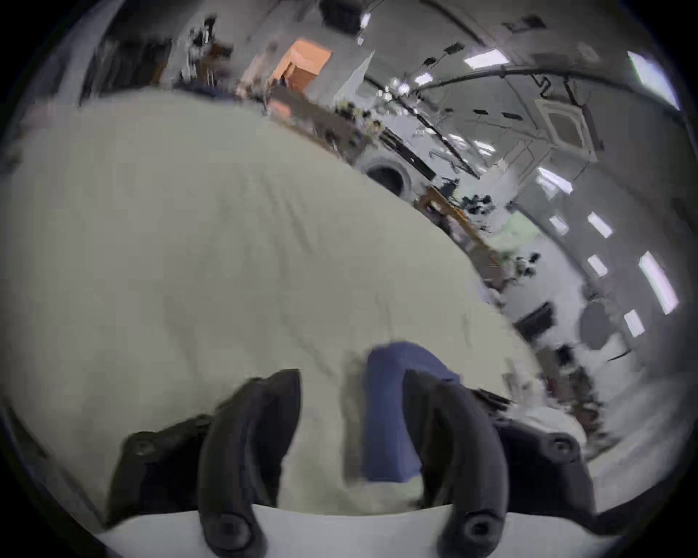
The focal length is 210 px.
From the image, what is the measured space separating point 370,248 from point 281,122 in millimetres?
1767

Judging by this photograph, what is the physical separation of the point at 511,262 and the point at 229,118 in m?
4.900

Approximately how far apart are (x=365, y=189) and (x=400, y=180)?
1.009m

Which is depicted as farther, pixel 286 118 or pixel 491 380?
pixel 286 118

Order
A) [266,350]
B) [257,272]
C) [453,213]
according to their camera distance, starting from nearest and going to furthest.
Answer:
[266,350] → [257,272] → [453,213]

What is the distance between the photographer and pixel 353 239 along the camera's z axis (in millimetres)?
378

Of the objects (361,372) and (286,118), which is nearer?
(361,372)

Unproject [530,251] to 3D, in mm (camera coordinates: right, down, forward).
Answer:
(4240, -652, 3595)

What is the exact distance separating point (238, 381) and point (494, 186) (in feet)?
25.657

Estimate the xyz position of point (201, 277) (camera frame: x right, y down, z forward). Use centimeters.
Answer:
(-13.1, -0.2, 15.4)

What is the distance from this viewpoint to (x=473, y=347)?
453 mm

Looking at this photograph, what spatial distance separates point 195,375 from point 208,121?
1.818 ft

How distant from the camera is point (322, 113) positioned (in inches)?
46.79

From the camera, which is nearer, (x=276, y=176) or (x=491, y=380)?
(x=276, y=176)

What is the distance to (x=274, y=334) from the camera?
0.567 feet

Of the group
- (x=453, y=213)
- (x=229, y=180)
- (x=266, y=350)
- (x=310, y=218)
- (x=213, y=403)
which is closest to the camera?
(x=213, y=403)

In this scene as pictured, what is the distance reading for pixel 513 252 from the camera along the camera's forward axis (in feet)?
13.201

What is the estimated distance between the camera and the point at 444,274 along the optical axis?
0.623 metres

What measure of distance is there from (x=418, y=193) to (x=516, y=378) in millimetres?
1496

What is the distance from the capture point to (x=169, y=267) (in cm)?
13.6

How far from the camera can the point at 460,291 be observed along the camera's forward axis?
0.647 m

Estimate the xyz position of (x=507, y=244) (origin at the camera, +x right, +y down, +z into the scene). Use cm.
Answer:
(406.2, -90.6, 428.4)

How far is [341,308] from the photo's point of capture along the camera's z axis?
0.251m
